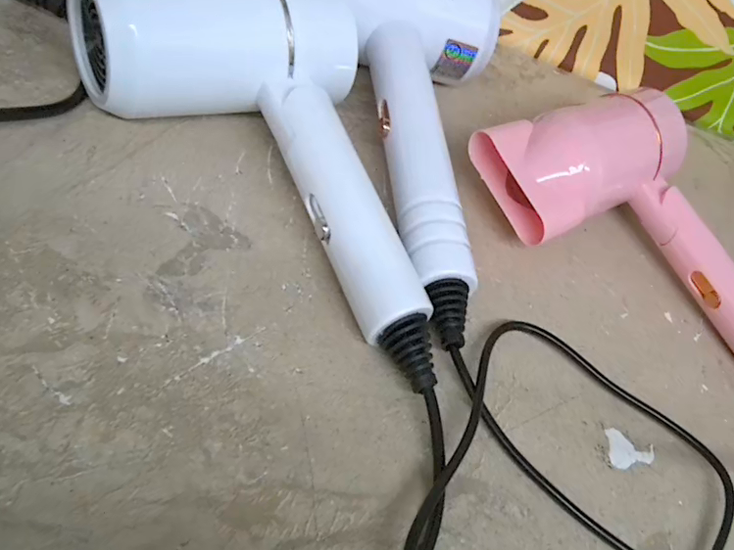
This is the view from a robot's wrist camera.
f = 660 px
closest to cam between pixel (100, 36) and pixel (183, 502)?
pixel (183, 502)
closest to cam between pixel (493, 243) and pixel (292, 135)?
pixel (292, 135)
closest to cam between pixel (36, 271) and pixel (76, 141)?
pixel (36, 271)
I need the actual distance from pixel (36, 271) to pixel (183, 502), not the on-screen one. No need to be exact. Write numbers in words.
four inches
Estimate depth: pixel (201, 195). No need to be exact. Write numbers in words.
thirteen inches
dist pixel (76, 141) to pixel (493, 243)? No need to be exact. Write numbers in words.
eight inches
